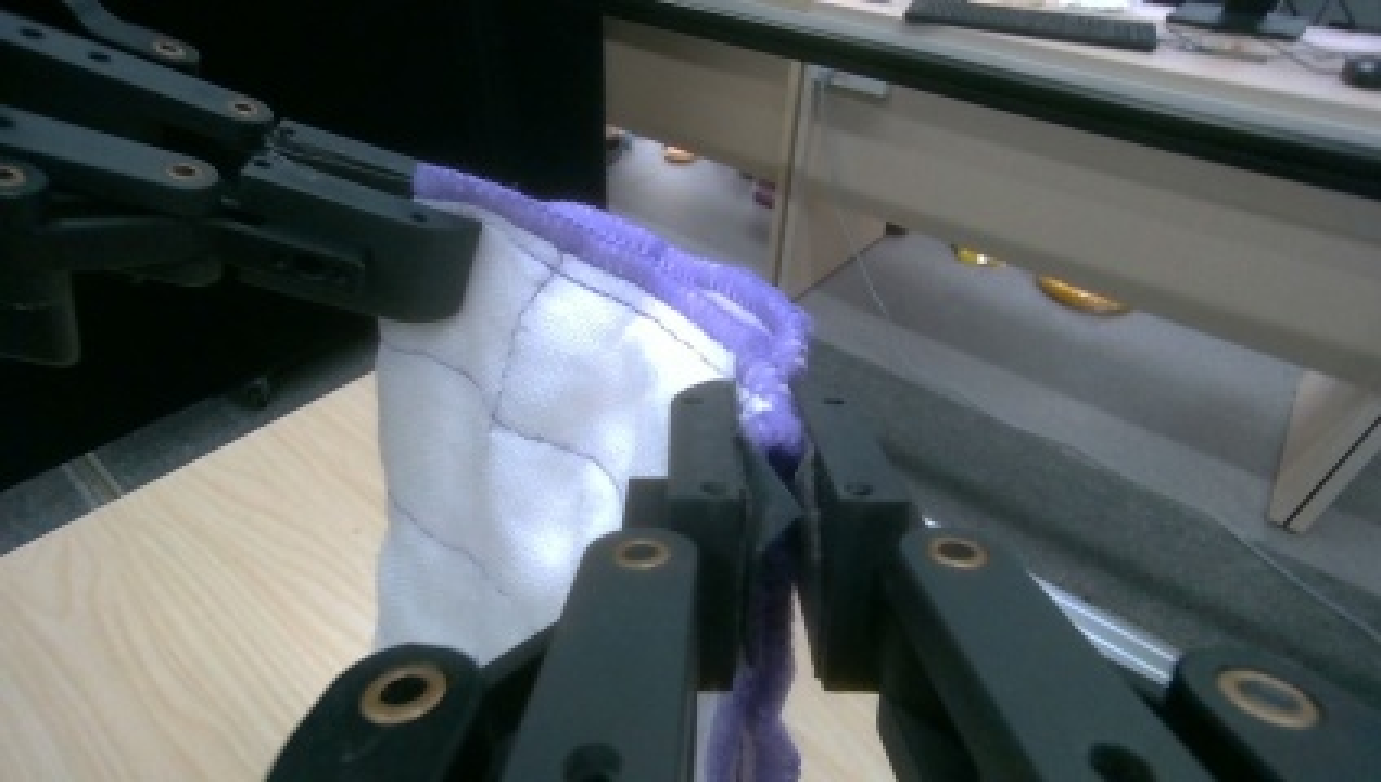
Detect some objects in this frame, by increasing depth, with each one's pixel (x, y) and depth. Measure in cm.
gold round object: [1268, 698]; 6.3 cm
gold round object: [405, 692]; 6.5 cm
white office desk: [1102, 171]; 126.2 cm
gold round object: [1053, 288]; 196.1 cm

